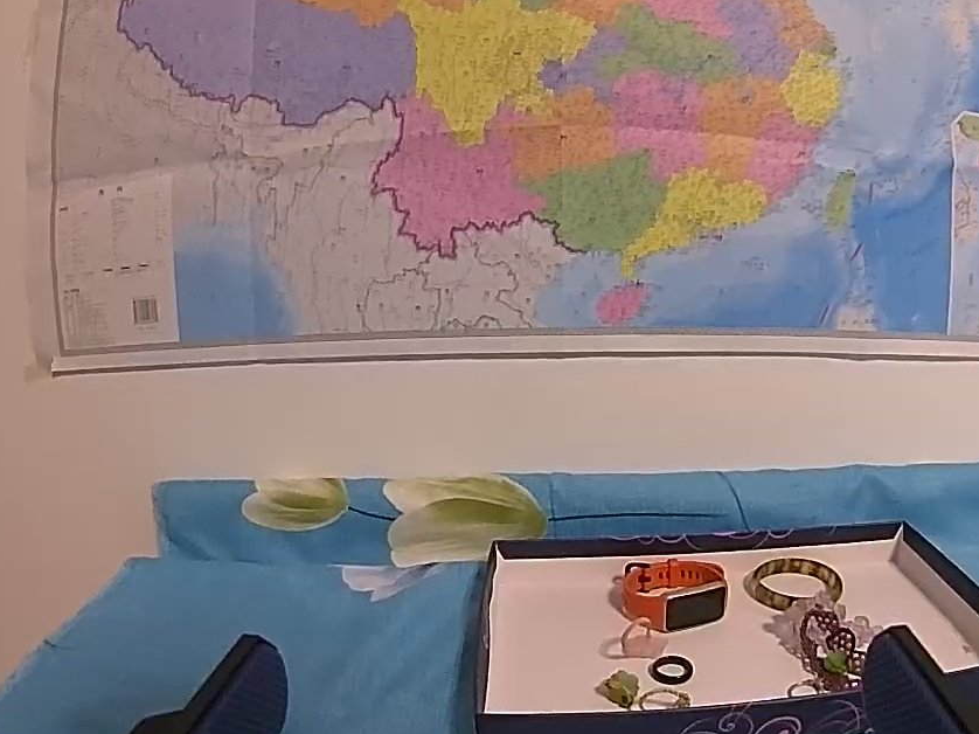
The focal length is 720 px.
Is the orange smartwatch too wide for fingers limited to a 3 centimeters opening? yes
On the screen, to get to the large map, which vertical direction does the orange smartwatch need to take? up
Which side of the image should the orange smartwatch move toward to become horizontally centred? left
